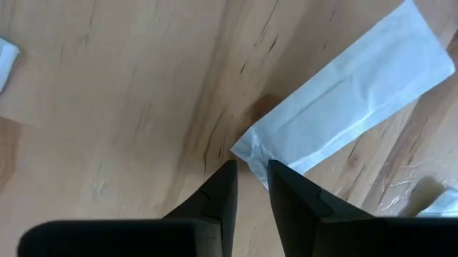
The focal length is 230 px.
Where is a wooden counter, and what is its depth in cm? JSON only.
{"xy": [107, 86], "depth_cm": 10.1}
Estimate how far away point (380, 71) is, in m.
0.10
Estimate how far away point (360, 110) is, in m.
0.10
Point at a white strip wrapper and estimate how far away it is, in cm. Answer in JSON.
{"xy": [351, 93], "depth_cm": 10.0}
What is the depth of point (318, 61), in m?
0.10
